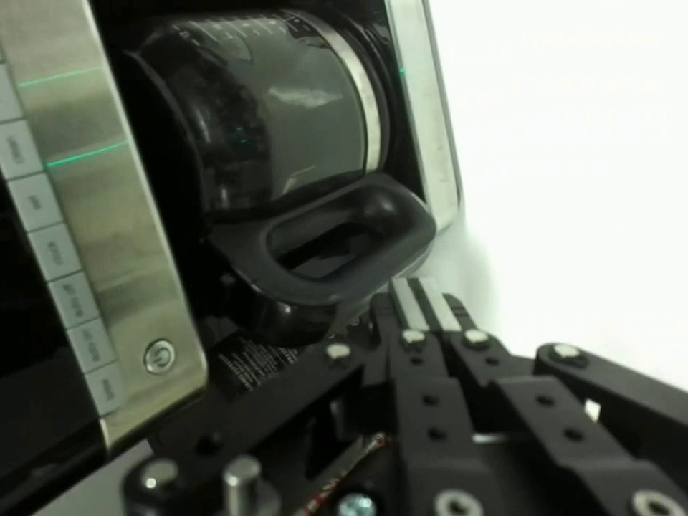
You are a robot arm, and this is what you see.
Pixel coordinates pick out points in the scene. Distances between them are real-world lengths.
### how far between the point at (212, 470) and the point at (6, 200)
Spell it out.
Twelve centimetres

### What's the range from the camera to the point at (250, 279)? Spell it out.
Twenty-two centimetres

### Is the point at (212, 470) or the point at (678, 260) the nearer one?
The point at (212, 470)

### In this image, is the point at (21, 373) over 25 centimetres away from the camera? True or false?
False

